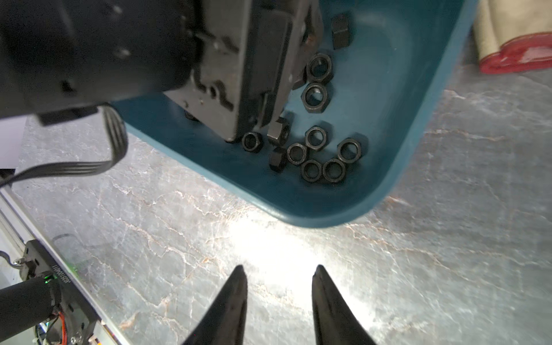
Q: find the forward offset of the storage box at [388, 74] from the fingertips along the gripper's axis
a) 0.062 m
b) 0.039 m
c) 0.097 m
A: c
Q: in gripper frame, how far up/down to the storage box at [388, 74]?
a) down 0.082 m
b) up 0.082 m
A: b
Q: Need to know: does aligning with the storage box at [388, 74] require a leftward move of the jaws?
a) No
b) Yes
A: a
